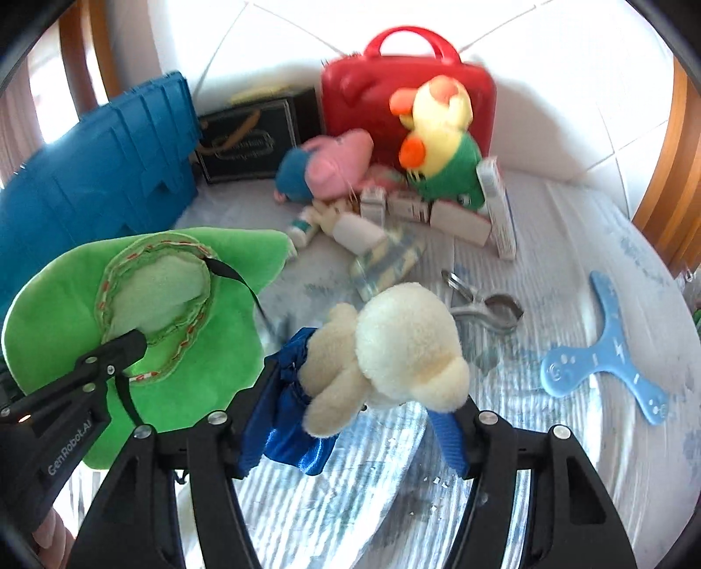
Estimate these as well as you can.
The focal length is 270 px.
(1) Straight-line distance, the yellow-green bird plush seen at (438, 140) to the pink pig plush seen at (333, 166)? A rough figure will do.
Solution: roughly 5 inches
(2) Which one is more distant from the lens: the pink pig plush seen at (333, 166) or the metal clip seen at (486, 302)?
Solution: the pink pig plush
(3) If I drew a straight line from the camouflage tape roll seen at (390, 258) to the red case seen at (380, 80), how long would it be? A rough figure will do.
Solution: roughly 11 inches
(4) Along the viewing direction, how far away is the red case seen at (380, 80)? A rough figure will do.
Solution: roughly 12 inches
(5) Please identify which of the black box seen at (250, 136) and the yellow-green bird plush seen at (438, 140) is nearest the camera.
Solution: the yellow-green bird plush
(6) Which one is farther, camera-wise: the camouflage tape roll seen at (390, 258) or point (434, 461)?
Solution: the camouflage tape roll seen at (390, 258)
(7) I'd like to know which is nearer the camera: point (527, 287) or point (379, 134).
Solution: point (527, 287)
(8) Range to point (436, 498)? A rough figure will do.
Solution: roughly 7 inches
